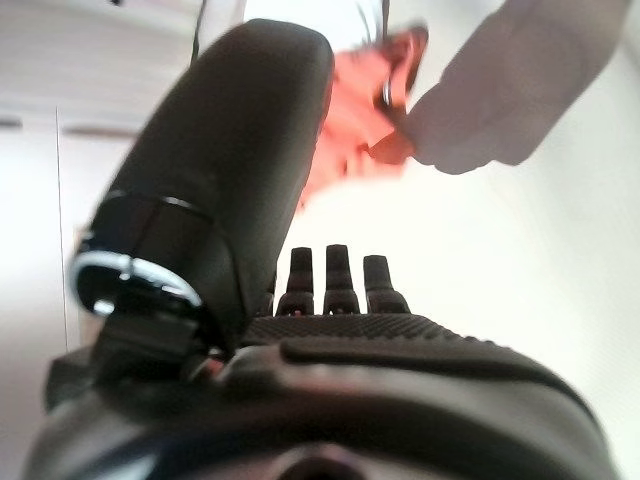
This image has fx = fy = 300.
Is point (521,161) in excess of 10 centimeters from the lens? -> Yes.
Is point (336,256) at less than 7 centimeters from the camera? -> No.
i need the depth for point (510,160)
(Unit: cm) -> It's about 26.7 centimeters away.
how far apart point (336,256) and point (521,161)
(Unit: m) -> ~0.215 meters
